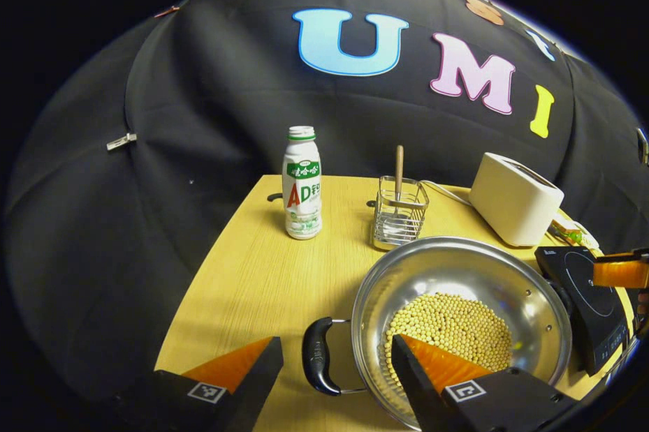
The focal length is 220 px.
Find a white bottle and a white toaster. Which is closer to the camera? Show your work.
White bottle: pixel (300, 158), depth ~ 27.8 cm
White toaster: pixel (514, 197), depth ~ 34.4 cm
Depths: 27.8 < 34.4
Answer: white bottle
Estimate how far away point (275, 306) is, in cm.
25.2
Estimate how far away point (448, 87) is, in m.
0.477
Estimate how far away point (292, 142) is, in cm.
27.1
